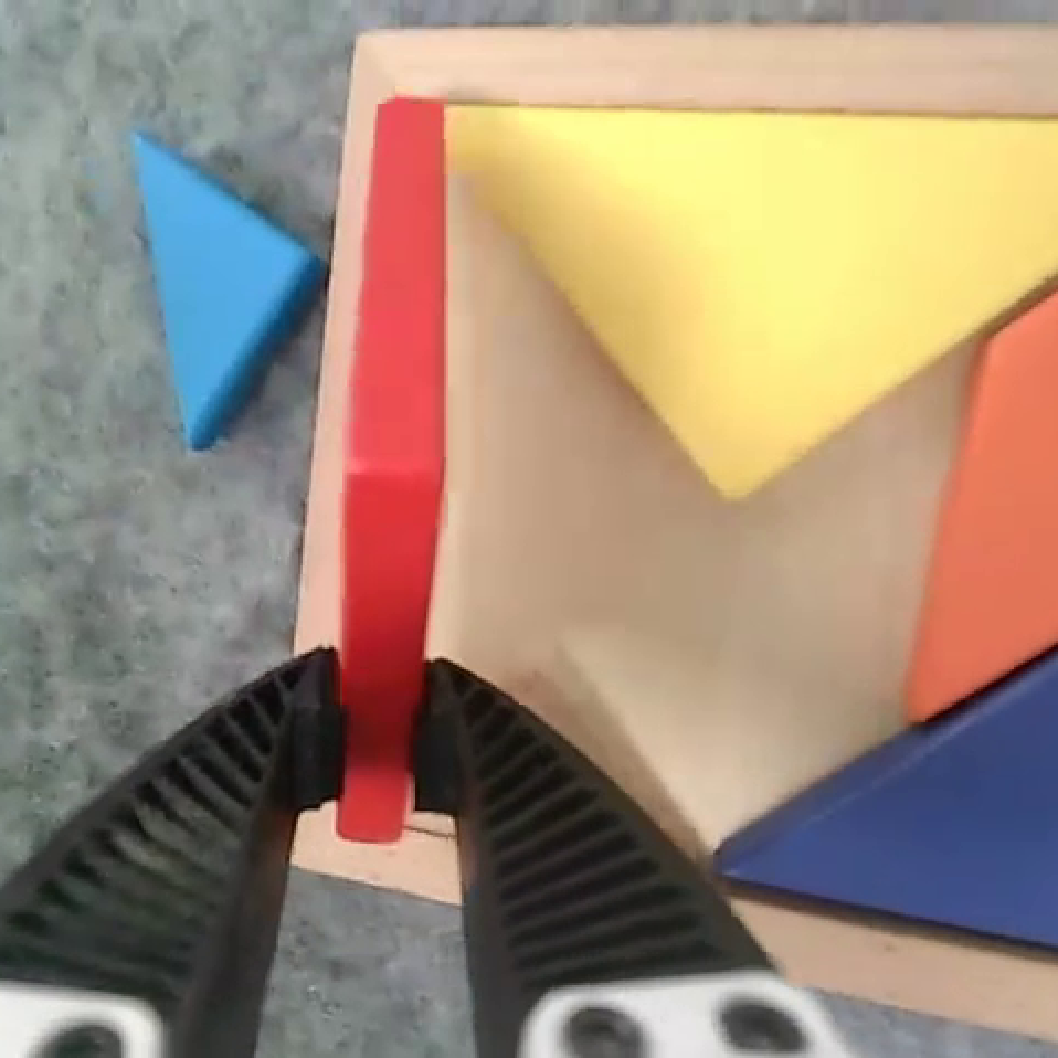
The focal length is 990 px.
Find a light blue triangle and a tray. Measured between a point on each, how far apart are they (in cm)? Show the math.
Light blue triangle: at (219, 274), depth ≈ 14.8 cm
Tray: at (699, 60), depth ≈ 12.9 cm
Gap in the image plane ≈ 7.0 cm
Depth gap = 14.8 − 12.9 = 1.9 cm
Total distance = √(gap in the image plane² + depth gap²) = √(7.0² + 1.9²) = 7.3 cm
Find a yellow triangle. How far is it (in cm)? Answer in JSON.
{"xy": [787, 266], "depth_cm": 12.7}
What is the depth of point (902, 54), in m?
0.122
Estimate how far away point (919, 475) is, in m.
0.130
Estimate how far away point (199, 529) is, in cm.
16.2
